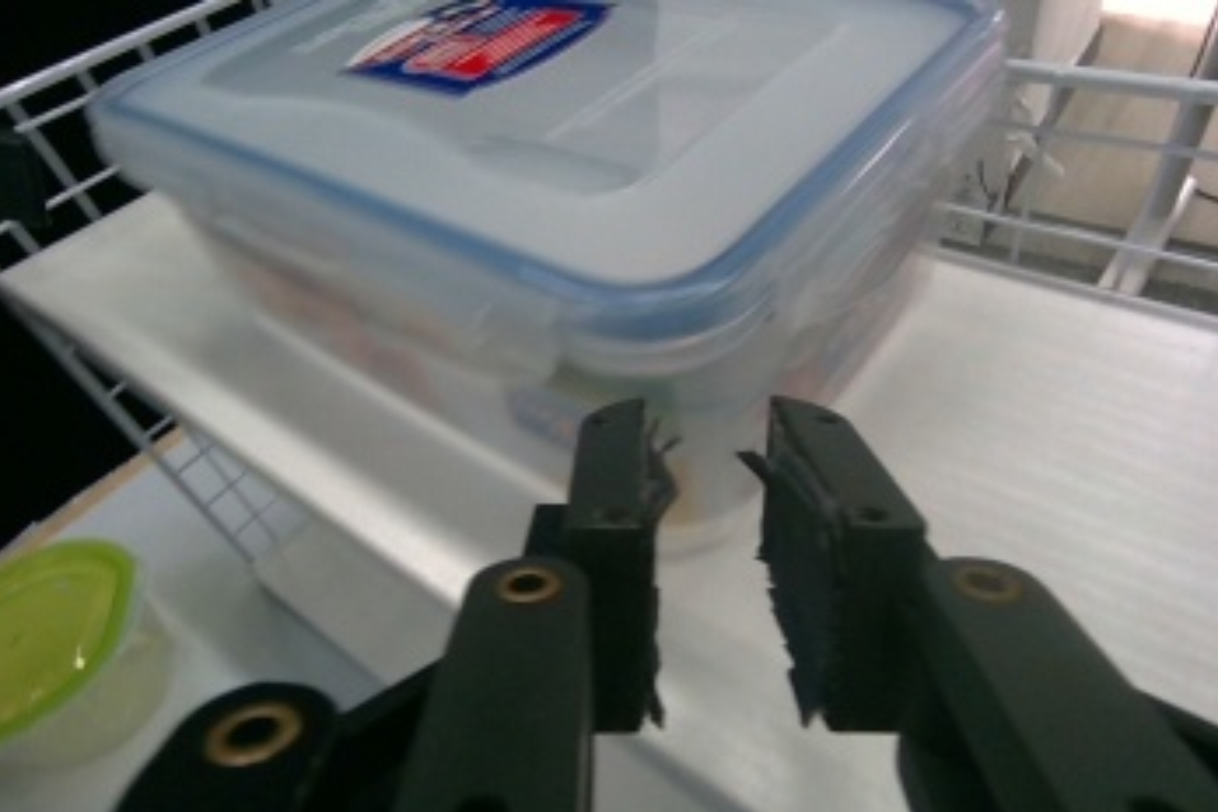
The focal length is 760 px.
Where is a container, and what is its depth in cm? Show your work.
Location: (40, 652)
Edges: (36, 551), (36, 764)
Size in pixels = 764 − 551 = 213 px
Physical size ≈ 9.8 cm
Distance = focal length × physical size / size in pixels = 760 × 9.8 / 213 = 35.0 cm
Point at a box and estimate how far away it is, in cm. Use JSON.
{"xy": [533, 236], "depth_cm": 13.0}
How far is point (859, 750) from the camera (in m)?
0.11
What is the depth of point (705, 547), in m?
0.15
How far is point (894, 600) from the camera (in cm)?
7.4
